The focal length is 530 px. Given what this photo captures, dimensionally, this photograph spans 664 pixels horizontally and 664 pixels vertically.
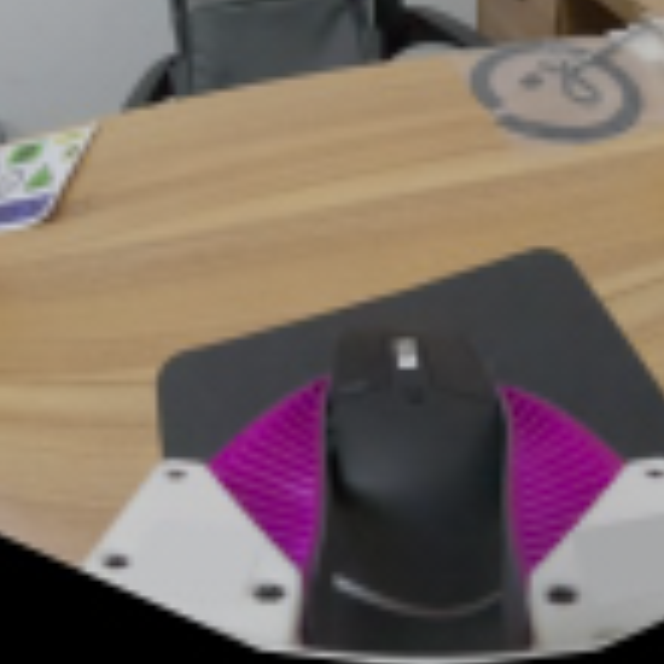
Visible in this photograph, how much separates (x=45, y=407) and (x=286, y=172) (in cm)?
24.5

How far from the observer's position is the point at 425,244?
0.33m

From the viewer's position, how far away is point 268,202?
0.37 metres

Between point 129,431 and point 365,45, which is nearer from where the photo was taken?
point 129,431

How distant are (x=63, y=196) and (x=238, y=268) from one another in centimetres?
20.4

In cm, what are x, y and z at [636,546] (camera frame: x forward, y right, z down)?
(7.8, 5.1, 4.3)

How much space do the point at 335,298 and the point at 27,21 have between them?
168.7cm

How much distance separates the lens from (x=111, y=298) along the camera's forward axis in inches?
13.22

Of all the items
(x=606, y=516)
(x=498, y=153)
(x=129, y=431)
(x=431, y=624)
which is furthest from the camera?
(x=498, y=153)

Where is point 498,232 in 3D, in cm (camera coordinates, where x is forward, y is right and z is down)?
(32.1, 10.5, -6.2)

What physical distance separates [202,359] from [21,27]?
1.69 m

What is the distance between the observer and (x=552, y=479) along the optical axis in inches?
4.18

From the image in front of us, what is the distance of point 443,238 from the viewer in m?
0.33

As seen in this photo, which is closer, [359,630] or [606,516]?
[606,516]

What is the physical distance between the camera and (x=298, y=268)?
0.33 m

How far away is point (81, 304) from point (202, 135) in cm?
18.8

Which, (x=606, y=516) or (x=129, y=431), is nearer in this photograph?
(x=606, y=516)

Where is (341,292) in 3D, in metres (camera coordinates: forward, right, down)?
(0.314, 0.005, -0.023)

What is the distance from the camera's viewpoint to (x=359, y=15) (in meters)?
0.74

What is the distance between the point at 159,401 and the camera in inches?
11.25

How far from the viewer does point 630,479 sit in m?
0.10

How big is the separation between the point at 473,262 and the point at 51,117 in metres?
1.82

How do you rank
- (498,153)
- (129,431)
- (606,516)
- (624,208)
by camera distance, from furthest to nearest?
(498,153)
(624,208)
(129,431)
(606,516)
